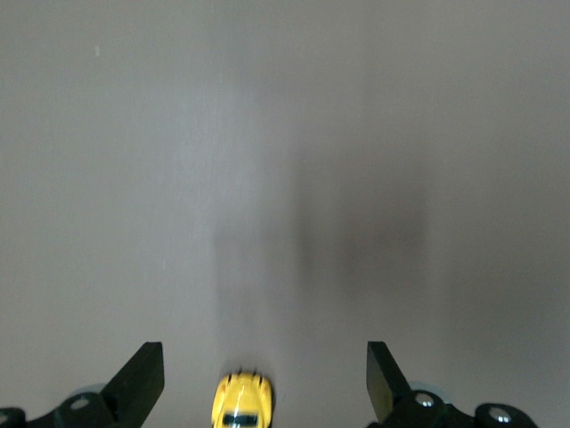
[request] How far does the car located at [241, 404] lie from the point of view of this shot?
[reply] 24.7 centimetres
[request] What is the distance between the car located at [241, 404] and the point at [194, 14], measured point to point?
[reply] 28.1 centimetres
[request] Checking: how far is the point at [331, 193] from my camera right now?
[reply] 25.8 centimetres
